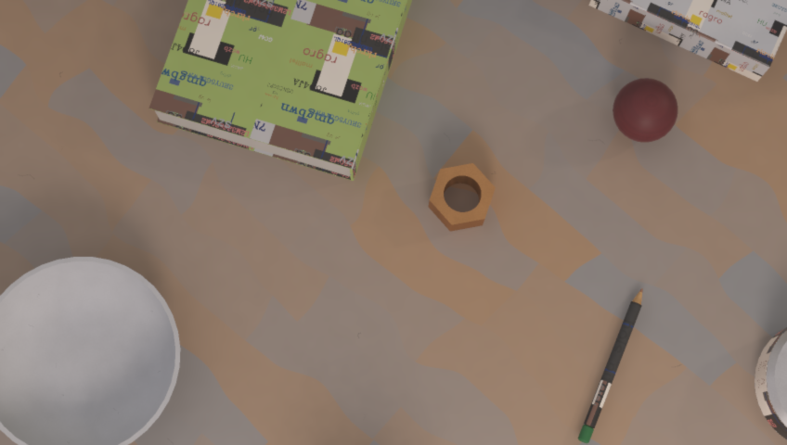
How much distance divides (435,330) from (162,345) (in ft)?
0.581

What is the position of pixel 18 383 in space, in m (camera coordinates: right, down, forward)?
(-0.241, 0.103, 0.831)

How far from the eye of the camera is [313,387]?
0.843m

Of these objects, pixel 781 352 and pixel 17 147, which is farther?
pixel 17 147

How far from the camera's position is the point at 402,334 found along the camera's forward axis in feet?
2.791

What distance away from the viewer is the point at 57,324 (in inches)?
33.31

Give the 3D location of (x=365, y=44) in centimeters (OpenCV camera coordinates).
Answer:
(-1.9, -11.9, 86.2)

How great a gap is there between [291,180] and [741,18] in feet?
1.053

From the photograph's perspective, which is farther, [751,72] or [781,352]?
[751,72]

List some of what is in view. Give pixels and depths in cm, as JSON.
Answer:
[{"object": "pen", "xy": [611, 369], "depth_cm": 83.9}, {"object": "ball", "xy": [645, 109], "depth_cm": 84.3}]

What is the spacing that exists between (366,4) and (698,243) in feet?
0.899

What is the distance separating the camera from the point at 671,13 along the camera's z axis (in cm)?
86.9

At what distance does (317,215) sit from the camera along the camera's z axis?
868mm

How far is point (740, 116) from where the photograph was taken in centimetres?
88.6

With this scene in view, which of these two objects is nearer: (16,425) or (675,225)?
(16,425)

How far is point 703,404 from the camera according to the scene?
84.2cm

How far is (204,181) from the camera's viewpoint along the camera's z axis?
0.872 meters

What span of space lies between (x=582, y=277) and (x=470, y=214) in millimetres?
86
